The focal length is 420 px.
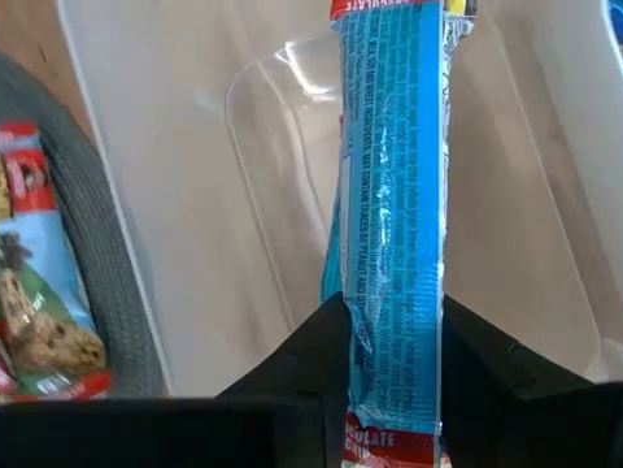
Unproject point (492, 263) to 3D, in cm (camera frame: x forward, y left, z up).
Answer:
(16.6, -7.4, -1.2)

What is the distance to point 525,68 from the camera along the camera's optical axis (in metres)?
0.166

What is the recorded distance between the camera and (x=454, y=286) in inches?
6.64

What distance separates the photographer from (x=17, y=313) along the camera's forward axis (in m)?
0.182

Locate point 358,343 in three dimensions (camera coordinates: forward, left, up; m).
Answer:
(0.084, -0.010, -0.022)

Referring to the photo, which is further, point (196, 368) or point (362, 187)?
point (196, 368)

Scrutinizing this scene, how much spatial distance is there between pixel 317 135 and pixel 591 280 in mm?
126

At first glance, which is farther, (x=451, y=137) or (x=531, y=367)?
(x=451, y=137)

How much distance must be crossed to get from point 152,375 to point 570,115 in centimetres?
20.8

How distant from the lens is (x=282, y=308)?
0.611 feet

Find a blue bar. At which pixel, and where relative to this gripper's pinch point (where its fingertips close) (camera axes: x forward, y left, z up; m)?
[391,195], offset (-0.023, 0.003, 0.026)

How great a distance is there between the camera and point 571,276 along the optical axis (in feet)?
0.518

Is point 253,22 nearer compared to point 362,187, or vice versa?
point 362,187

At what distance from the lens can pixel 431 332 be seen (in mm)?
80

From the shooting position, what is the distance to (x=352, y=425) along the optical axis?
83 mm

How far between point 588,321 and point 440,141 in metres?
0.120

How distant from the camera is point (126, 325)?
0.199 meters

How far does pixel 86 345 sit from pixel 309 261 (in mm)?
102
